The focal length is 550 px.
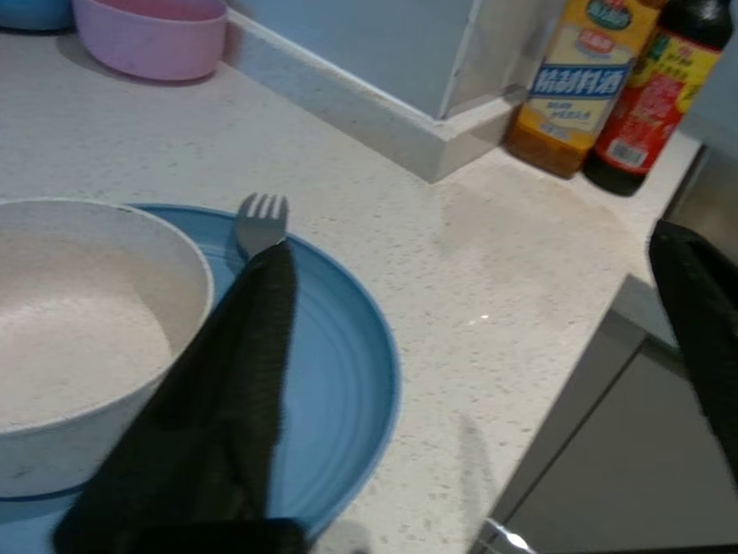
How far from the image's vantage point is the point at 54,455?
0.183m

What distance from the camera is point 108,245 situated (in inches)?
10.39

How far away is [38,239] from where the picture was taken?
256 millimetres

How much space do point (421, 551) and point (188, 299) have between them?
0.147 m

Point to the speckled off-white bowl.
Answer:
[22,337]

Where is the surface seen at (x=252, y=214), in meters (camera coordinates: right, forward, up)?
(-0.067, 0.331, 0.036)

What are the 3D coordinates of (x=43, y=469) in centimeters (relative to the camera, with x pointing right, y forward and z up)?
(-10.2, 18.5, -6.1)

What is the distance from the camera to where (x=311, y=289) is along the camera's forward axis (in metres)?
0.297

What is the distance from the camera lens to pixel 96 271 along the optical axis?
0.269 metres

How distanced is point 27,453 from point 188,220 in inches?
6.16

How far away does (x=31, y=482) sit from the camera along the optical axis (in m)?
0.188

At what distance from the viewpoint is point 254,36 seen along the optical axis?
483 millimetres

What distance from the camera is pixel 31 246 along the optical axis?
0.256m

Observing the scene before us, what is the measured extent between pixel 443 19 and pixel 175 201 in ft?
0.726

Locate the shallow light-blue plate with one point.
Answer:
(337, 380)

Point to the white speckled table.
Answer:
[447,253]

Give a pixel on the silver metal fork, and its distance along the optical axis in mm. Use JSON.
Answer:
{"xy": [261, 224], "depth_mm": 314}
